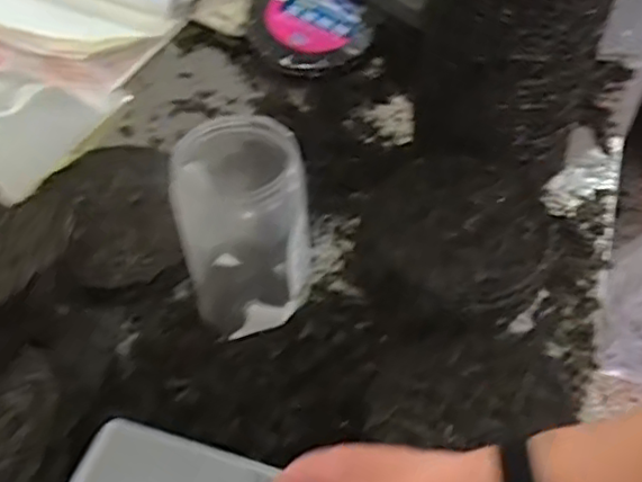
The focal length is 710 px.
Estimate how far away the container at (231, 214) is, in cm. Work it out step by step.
Edge pixels: (221, 117), (273, 328)
Physical span: about 21.4 cm
Span in pixels = sqrt((273 - 221)^2 + (328 - 117)^2) = 217 px
Distance from the camera = focal length * physical span / span in pixels = 710 * 21.4 / 217 = 70.0 cm
